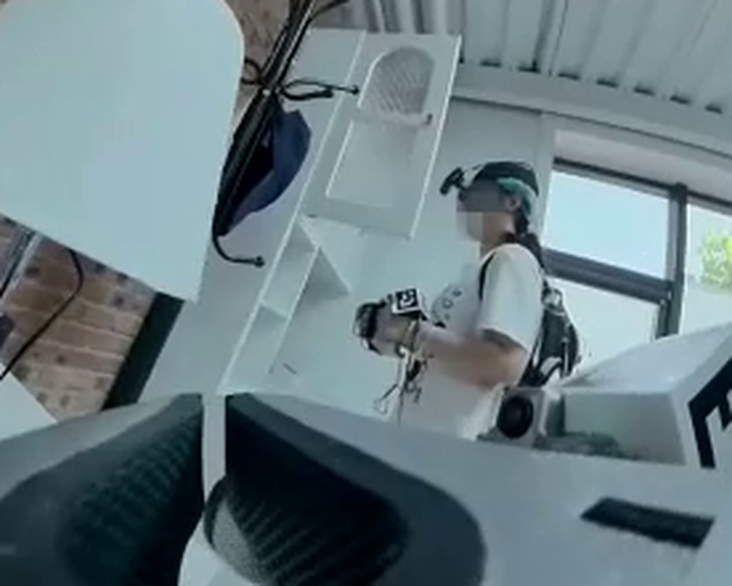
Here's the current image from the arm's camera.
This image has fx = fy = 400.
Give me the depth of the surface at x=335, y=361. -> ~206.7 centimetres
Give me the depth of the surface at x=367, y=35. -> ~115.5 centimetres
Give me the depth of the surface at x=205, y=319. -> ~98.2 centimetres
Give me the depth of the surface at x=449, y=255. -> ~226.6 centimetres
Give me the depth of the surface at x=64, y=322. -> ~74.9 centimetres
Give me the depth of the surface at x=165, y=1. -> ~14.5 centimetres
